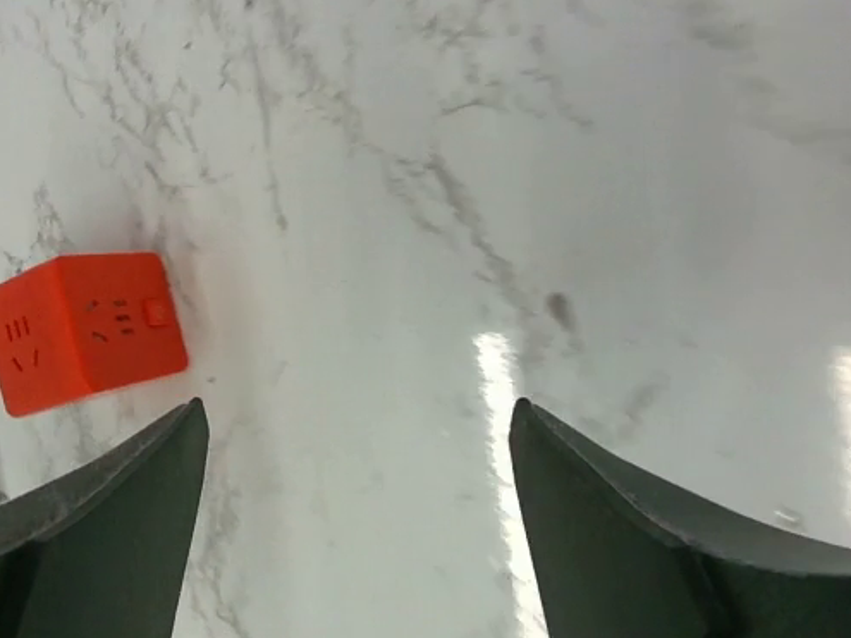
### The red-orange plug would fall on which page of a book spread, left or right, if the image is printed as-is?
left

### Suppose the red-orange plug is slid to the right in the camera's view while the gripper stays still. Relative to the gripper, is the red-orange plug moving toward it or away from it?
toward it

